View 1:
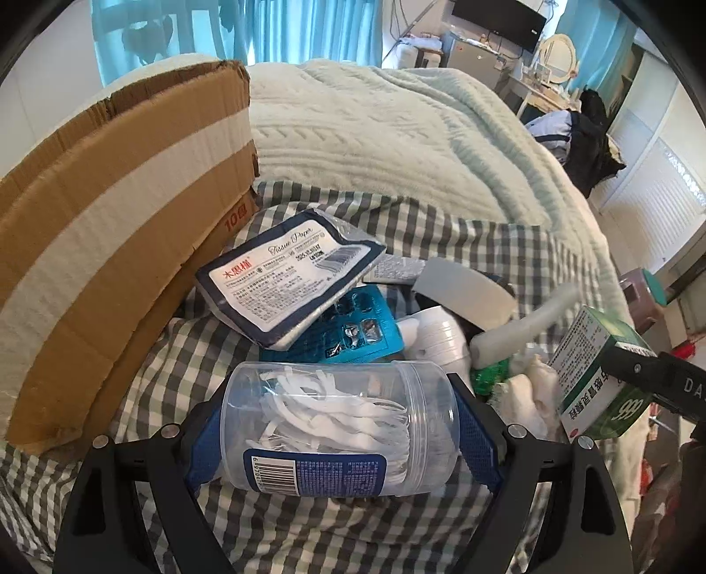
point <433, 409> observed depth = 4 inches
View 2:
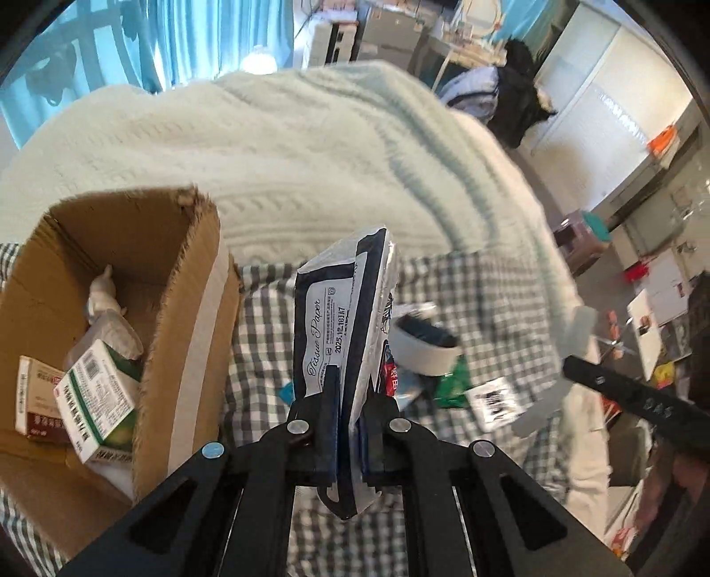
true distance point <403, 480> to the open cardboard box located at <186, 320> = 5 inches
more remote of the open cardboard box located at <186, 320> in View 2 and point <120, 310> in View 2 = point <120, 310> in View 2
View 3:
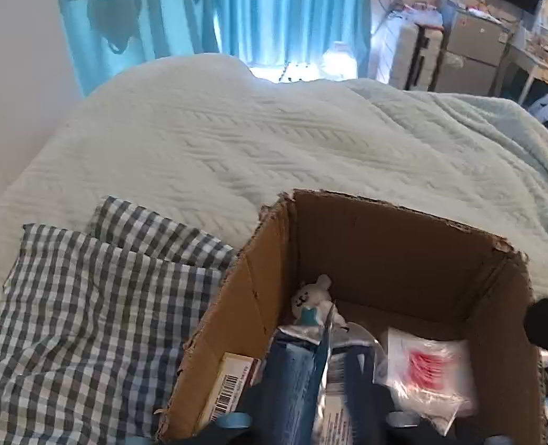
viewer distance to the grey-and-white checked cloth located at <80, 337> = 11 inches
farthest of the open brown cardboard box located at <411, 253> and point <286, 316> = point <286, 316>
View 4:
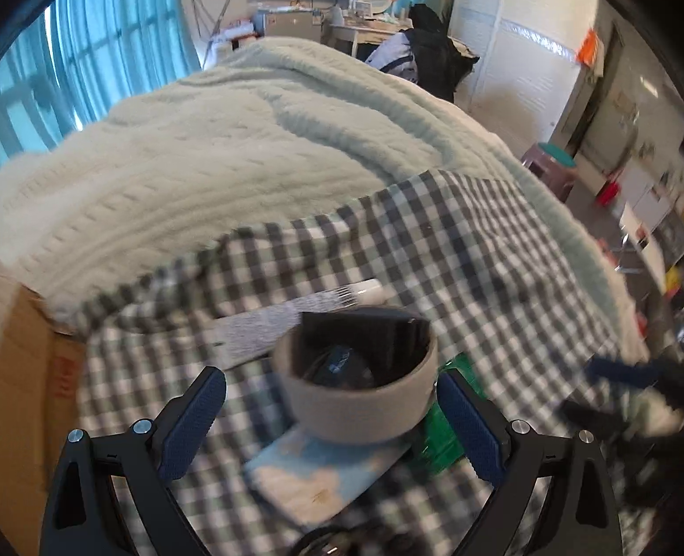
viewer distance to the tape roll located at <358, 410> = 4 inches
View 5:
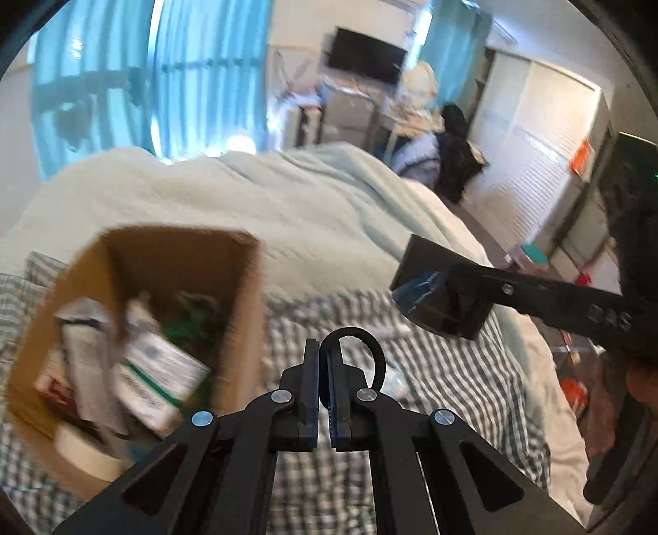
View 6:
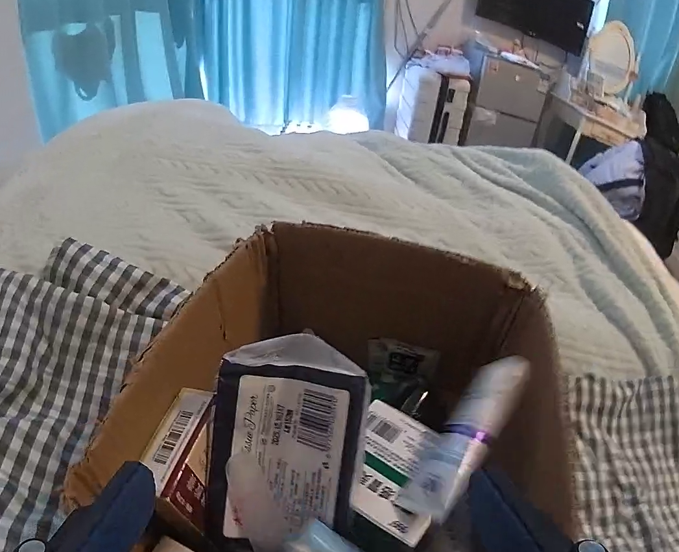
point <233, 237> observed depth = 18 inches
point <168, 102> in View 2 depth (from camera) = 14 inches
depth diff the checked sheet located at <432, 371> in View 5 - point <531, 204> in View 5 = -51 inches
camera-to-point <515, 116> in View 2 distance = 43 inches
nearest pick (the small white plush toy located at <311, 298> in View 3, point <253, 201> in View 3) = the small white plush toy located at <311, 298> in View 3
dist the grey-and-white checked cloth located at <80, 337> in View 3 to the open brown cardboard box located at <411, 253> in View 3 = 13 inches
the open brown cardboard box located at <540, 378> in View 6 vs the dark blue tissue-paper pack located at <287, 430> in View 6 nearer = the dark blue tissue-paper pack
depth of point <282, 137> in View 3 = 21 inches
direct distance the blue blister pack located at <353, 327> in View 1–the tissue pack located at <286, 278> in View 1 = 2 inches
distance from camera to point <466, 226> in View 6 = 23 inches
